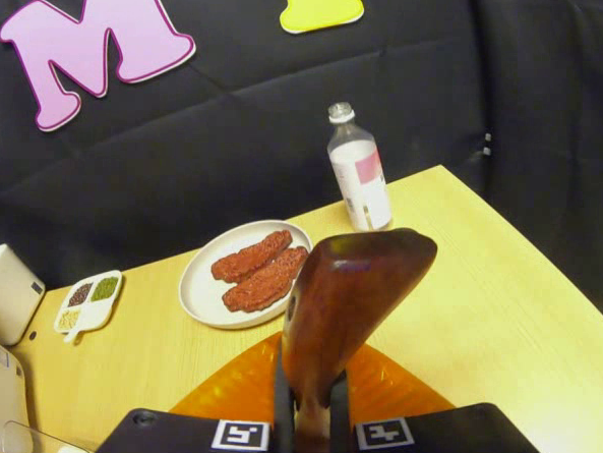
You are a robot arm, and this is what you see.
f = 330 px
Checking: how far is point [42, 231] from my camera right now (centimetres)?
58.7 cm
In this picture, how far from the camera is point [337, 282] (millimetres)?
70 mm
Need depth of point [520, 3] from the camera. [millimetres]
382 mm
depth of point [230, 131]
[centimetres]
58.7 cm
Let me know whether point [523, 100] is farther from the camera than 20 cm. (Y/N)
Y
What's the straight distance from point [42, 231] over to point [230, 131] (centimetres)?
53.0 cm
